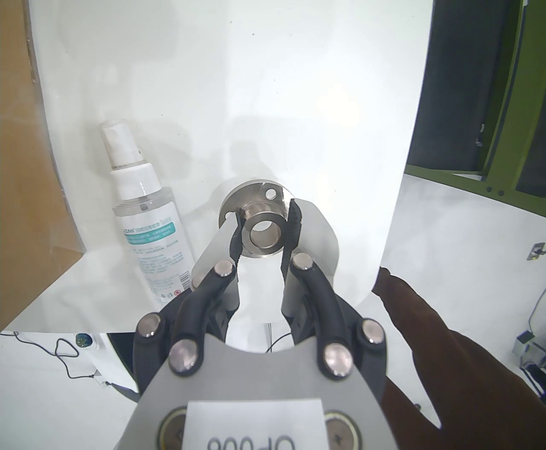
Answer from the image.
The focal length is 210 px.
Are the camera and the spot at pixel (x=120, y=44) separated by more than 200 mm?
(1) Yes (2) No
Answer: 2
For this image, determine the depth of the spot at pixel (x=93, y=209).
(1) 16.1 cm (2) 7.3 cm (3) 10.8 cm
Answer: 1
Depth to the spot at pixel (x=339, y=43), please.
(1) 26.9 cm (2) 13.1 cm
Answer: 2
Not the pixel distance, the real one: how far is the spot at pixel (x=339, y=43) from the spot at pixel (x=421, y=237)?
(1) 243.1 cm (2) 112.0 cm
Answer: 2
